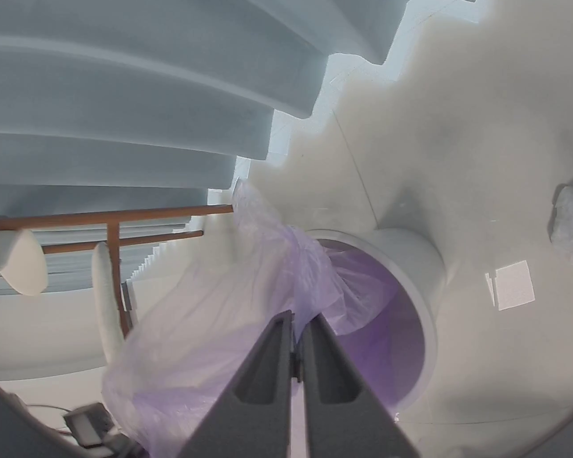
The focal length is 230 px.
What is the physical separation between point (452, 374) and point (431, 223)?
299mm

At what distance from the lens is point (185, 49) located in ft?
0.810

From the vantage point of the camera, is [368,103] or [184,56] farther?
[368,103]

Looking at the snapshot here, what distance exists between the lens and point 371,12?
0.827ft

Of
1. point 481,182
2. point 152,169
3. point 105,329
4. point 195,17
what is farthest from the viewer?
point 152,169

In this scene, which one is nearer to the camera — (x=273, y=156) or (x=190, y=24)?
(x=190, y=24)

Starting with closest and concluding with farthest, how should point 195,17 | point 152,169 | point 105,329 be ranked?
point 195,17 < point 105,329 < point 152,169

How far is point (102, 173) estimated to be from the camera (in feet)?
1.534

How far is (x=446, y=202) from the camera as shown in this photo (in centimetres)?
33.6

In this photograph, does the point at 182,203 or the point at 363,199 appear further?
the point at 182,203

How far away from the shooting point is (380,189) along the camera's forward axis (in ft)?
1.380

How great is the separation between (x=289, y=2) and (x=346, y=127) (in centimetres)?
27.2

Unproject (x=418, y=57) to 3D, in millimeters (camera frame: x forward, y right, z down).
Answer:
(322, 251, -321)

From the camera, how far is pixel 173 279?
1401 millimetres

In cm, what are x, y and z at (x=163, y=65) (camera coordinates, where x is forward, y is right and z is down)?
(24.4, -17.2, -21.5)

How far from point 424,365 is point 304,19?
0.501m

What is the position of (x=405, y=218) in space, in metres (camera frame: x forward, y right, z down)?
(0.392, 0.218, -0.015)

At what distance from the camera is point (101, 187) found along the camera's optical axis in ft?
1.776

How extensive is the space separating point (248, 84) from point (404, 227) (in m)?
0.376

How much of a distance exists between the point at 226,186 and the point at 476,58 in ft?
2.371

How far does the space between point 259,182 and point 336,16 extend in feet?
1.624

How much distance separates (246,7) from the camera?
259mm

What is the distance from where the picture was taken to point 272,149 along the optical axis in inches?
24.69
